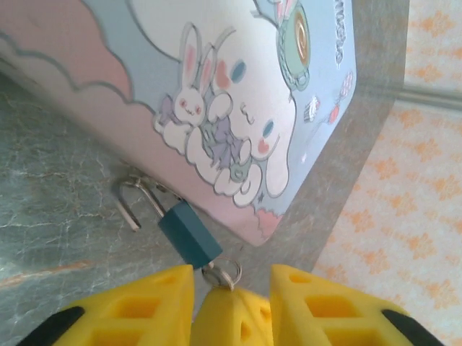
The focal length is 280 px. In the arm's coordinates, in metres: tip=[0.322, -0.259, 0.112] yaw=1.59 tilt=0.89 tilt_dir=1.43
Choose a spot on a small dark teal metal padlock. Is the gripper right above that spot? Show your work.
Small dark teal metal padlock: pixel (189, 233)
Where the gripper would land: (189, 249)
Offset right in the image ~ 0.003 m
Offset up in the image ~ 0.005 m
Image right, in the arm's axes = (cos(yaw), sin(yaw)) = (cos(1.59), sin(1.59)) = (-0.019, 1.000)
Image up, in the arm's axes = (-sin(yaw), cos(yaw)) = (-1.000, -0.019)
Move = offset right * image right + offset up * image up = 0.003 * (-0.019, 1.000) + 0.005 * (-1.000, -0.019) = (-0.005, 0.003) m
Goal = tip + move = (0.322, -0.259) + (-0.005, 0.003) = (0.317, -0.256) m
Length of the move = sqrt((-0.005)**2 + 0.003**2) = 0.006 m
Lined up (within 0.02 m)? 0.006 < 0.02, so yes
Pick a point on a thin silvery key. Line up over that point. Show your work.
Thin silvery key: pixel (223, 273)
Where the gripper would land: (189, 249)
Offset right in the image ~ 0.008 m
Offset up in the image ~ -0.014 m
Image right, in the arm's axes = (cos(yaw), sin(yaw)) = (cos(1.59), sin(1.59)) = (-0.019, 1.000)
Image up, in the arm's axes = (-sin(yaw), cos(yaw)) = (-1.000, -0.019)
Move = offset right * image right + offset up * image up = 0.008 * (-0.019, 1.000) + (-0.014) * (-1.000, -0.019) = (0.014, 0.008) m
Goal = tip + move = (0.322, -0.259) + (0.014, 0.008) = (0.336, -0.251) m
Length of the move = sqrt(0.014**2 + 0.008**2) = 0.016 m
Lined up already (within 0.02 m)? 0.016 < 0.02, so yes
